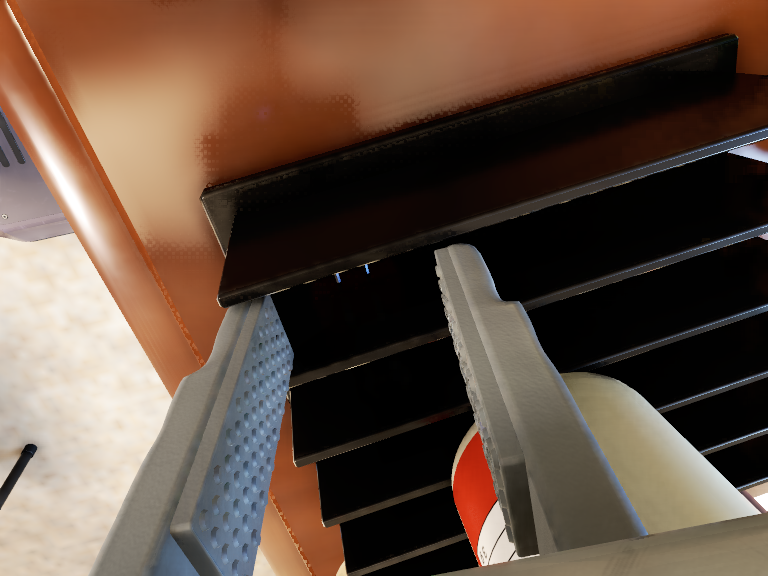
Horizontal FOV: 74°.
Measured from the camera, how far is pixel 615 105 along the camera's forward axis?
180mm

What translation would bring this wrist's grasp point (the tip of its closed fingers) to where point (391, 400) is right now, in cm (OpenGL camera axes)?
(0.9, -3.7, -1.6)

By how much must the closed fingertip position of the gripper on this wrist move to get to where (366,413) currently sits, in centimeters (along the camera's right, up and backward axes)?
(0.1, -4.0, -1.4)

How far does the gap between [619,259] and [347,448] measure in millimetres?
97

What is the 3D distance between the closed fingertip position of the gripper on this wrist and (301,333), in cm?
2.5

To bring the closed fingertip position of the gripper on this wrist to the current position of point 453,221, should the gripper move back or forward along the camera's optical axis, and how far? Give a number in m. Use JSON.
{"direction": "back", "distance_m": 0.019}

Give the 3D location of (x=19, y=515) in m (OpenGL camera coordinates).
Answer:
(-0.944, -0.589, -1.321)

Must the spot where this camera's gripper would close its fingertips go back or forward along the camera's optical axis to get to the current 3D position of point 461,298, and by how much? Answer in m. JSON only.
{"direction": "back", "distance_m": 0.040}

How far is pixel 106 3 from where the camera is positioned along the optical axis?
14.9 centimetres

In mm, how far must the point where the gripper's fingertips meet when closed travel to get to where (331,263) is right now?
23

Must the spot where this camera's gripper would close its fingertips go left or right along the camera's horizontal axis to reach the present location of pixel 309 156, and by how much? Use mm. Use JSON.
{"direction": "left", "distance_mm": 19}

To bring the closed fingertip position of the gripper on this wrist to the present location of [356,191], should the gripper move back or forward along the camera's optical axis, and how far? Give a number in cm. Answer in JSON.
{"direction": "forward", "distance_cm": 2.1}

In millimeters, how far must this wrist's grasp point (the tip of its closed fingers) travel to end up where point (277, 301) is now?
44

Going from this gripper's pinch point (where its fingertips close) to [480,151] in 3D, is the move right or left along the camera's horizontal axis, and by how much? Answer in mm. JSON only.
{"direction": "right", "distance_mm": 39}

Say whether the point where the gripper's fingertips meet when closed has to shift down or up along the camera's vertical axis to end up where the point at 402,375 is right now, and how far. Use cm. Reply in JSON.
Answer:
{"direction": "down", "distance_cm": 3.0}

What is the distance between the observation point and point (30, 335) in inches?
43.94

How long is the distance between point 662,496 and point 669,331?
6.5 cm

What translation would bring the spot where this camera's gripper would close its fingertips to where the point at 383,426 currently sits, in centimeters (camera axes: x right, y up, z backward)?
(0.7, -4.2, -0.7)

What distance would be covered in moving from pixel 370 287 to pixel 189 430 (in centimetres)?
8.9

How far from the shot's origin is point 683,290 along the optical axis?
6.87 inches
